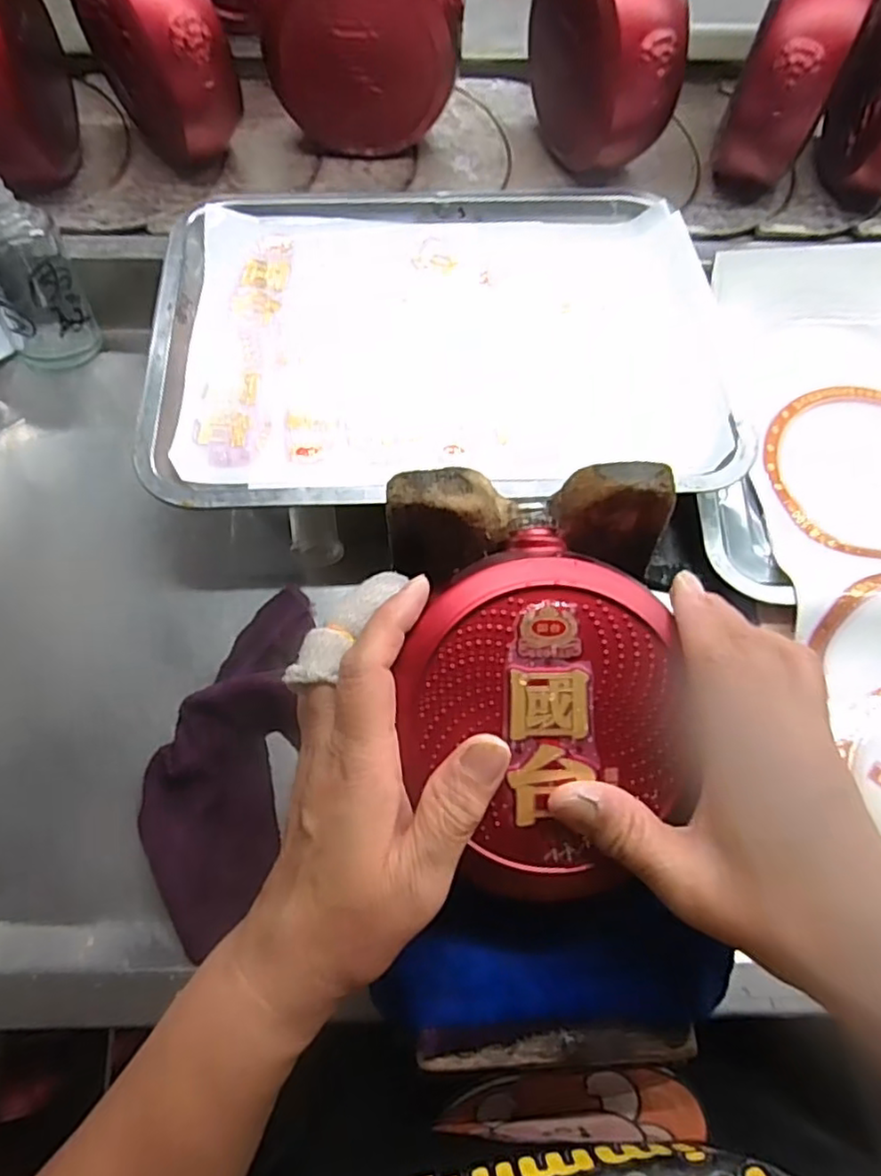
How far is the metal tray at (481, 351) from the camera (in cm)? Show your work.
Edge pixels: (145, 363), (726, 351)
Real span ≈ 36.4 cm
Span in the image = √((726 - 145)² + (363 - 351)²) = 581 px
Focal length ≈ 660 px
Depth = focal length · real span / span in the image = 660 · 36.4 / 581 = 41.3 cm
